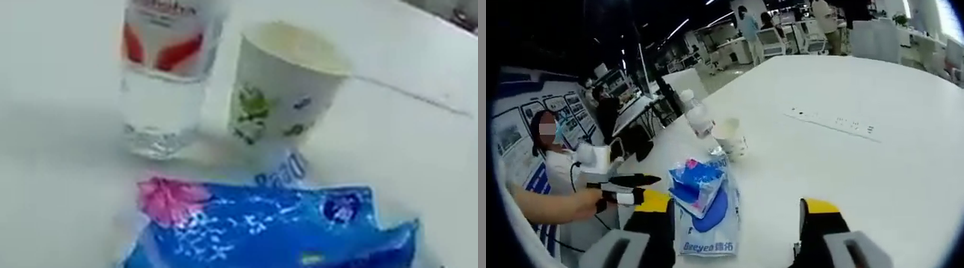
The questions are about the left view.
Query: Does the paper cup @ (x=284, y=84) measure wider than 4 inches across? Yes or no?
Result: no
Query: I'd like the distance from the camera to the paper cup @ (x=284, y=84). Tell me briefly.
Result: The z-distance from the camera to the paper cup @ (x=284, y=84) is 22.3 centimetres.
